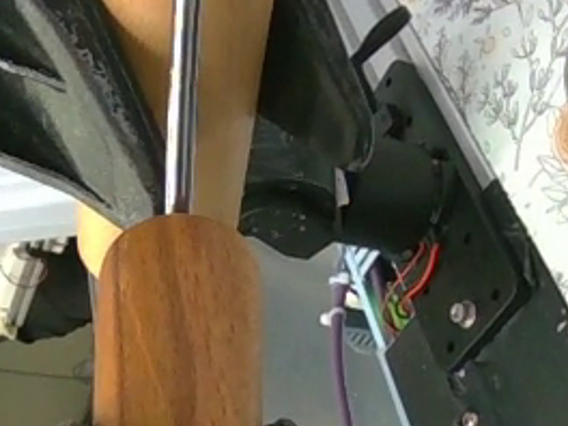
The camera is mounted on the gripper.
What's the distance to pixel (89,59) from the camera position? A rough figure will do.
7 in, roughly.
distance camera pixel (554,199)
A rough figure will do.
Roughly 18 in.
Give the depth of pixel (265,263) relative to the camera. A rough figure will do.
28 in.
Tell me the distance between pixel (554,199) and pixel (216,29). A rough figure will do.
Looks like 13 in.
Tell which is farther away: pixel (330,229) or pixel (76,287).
Pixel (76,287) is farther.
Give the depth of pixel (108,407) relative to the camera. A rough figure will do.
5 in.
